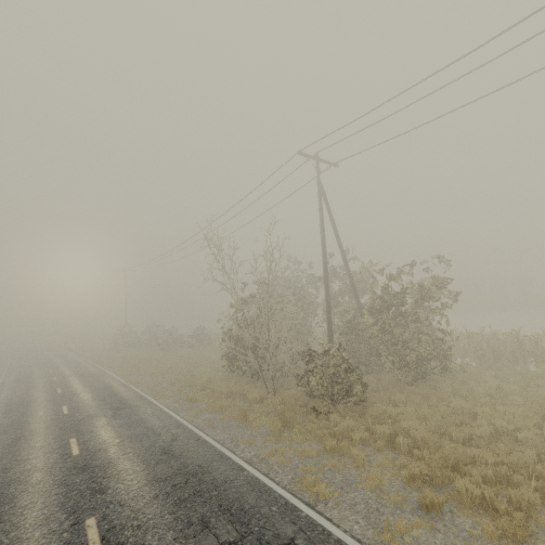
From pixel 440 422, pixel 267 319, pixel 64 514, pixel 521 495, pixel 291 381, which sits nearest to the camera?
pixel 521 495

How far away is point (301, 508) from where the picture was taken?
6.26 meters

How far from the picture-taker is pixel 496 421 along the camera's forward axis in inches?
343

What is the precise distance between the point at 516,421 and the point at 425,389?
10.9 feet

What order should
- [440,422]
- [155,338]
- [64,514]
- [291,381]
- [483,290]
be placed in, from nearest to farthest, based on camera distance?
[64,514], [440,422], [291,381], [155,338], [483,290]

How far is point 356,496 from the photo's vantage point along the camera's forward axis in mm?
6696

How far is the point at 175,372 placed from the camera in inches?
791

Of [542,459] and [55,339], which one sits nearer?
[542,459]

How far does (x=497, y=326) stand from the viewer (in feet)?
98.5

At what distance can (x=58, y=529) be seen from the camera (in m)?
6.21

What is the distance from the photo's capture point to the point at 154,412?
43.6 ft

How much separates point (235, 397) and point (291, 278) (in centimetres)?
1106

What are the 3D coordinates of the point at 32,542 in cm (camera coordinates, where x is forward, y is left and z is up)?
(592, 483, -546)

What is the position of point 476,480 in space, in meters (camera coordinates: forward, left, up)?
(6.47, -4.43, -4.54)

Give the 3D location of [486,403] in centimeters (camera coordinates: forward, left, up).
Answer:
(1014, -725, -448)

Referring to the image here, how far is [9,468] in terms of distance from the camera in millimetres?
9268

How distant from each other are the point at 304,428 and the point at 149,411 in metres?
7.37

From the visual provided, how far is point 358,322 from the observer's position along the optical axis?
1653 centimetres

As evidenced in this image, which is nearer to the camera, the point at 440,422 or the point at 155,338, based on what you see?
the point at 440,422

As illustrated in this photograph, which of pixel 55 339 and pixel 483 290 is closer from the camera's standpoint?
pixel 483 290

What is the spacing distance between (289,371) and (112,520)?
1101 cm

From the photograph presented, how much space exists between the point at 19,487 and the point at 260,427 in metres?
7.06
